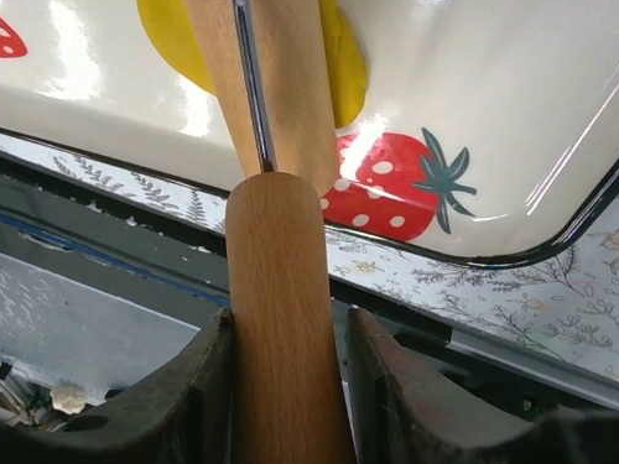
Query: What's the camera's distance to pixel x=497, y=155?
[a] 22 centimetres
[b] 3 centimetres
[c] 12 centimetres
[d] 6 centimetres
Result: [a]
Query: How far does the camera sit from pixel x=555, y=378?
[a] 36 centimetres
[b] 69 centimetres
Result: [a]
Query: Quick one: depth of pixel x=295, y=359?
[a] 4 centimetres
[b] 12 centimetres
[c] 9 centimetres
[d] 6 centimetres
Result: [b]
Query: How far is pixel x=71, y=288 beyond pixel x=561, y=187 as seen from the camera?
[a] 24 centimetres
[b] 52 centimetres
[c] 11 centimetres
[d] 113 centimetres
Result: [a]
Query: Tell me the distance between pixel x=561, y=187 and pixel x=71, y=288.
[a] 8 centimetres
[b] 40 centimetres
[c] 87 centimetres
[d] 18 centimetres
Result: [b]
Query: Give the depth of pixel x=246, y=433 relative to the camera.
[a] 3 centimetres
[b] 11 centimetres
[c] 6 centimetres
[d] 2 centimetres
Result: [b]
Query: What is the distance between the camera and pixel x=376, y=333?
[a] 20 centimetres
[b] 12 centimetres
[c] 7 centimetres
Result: [b]
